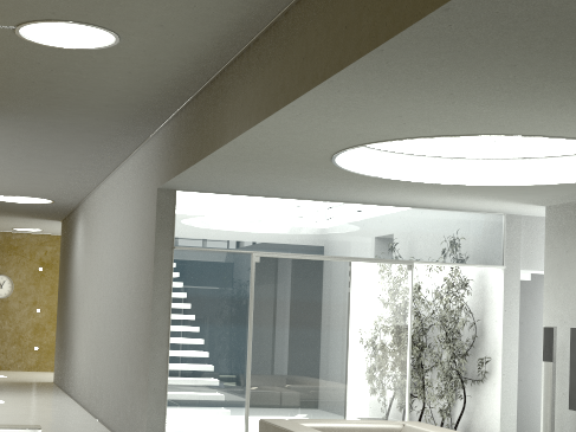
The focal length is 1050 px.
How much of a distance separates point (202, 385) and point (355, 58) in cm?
597

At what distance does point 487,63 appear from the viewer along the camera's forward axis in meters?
5.20

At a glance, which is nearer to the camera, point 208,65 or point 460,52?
point 460,52

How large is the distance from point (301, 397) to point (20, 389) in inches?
369

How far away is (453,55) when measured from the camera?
507cm

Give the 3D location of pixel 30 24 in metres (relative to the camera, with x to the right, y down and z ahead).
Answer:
(-1.70, -1.26, 6.91)

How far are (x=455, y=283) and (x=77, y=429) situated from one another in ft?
16.0

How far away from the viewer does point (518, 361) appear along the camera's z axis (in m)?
11.8

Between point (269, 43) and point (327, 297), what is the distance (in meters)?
4.62

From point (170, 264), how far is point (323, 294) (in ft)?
5.37

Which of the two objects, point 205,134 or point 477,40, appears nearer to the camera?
point 477,40

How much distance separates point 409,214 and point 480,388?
88.2 inches

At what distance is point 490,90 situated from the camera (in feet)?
19.0

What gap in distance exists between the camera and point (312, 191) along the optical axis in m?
10.4

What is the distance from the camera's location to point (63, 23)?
750cm

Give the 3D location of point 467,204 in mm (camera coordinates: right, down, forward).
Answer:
(1859, -119, 10960)

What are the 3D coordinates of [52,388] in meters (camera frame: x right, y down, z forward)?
(-4.38, 3.22, 19.28)

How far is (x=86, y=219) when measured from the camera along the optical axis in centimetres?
1681

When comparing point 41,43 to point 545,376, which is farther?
point 545,376

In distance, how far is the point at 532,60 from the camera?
5.13 meters

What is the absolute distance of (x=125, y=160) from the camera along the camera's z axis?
1273 centimetres

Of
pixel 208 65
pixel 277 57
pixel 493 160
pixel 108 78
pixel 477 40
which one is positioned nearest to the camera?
pixel 477 40

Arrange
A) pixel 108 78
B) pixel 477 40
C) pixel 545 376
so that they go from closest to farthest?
pixel 477 40
pixel 108 78
pixel 545 376
